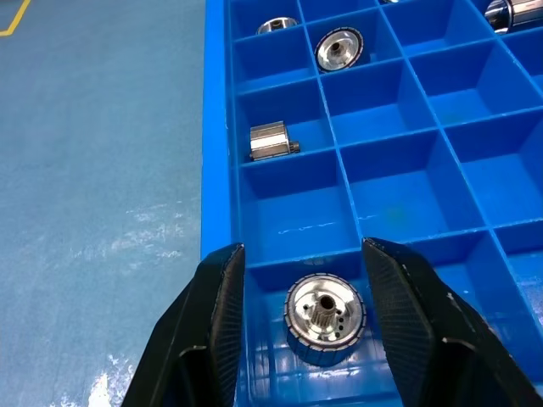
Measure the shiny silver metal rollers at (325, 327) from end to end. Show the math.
Actual size ≈ 4.0 cm
Endpoints: (325, 274), (325, 365)
Apparent size = 365 - 274 = 91 px
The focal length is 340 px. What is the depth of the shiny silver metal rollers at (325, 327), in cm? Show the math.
Distance from the camera = focal length * actual size / apparent size = 340 * 4.0 / 91 = 14.9 cm
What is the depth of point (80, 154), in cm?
25.6
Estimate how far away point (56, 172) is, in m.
0.250
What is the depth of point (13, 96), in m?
0.311
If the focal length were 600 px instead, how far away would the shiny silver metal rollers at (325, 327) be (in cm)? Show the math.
Distance from the camera = focal length * actual size / apparent size = 600 * 4.0 / 91 = 26.4 cm
